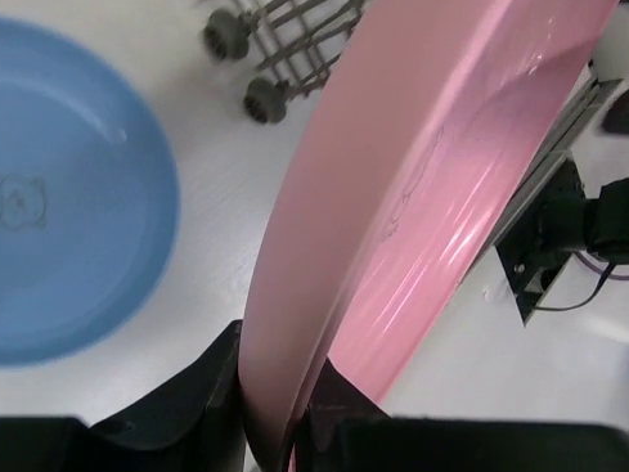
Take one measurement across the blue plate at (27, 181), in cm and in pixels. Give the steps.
Physical size ≈ 19.8 cm
Edge pixels: (28, 26), (28, 363)
Size in the image = 363 - 26 = 337 px
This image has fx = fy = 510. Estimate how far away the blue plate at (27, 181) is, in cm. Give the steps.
Depth = focal length · physical size / size in the image = 510 · 19.8 / 337 = 30.0 cm
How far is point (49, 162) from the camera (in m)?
0.315
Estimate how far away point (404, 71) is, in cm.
7.0
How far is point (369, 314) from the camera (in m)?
0.214
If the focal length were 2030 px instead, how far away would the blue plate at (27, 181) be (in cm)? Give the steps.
Depth = focal length · physical size / size in the image = 2030 · 19.8 / 337 = 119.3 cm
